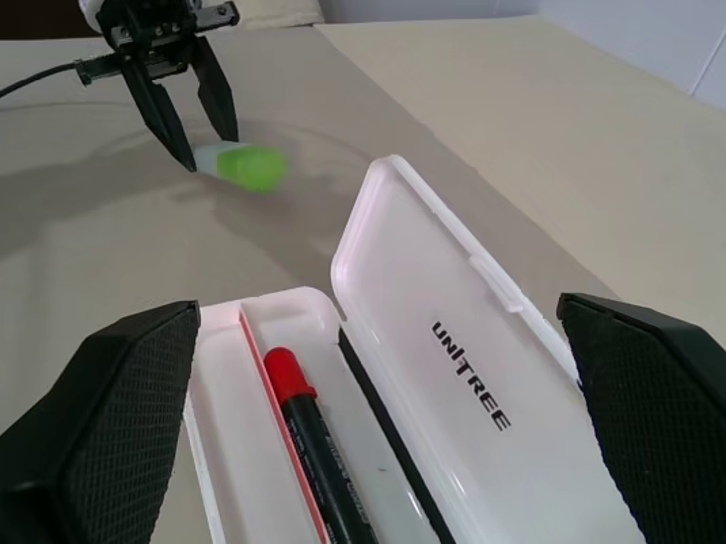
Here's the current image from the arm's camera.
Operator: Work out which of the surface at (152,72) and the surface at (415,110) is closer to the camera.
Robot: The surface at (152,72)
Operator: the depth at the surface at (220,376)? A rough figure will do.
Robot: Approx. 269 mm
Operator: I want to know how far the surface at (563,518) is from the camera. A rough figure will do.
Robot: Approx. 189 mm
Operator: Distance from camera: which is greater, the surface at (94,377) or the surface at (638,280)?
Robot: The surface at (638,280)
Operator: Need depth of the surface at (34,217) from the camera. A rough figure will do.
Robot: Approx. 351 mm
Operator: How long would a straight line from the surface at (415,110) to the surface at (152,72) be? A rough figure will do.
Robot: Approx. 302 mm
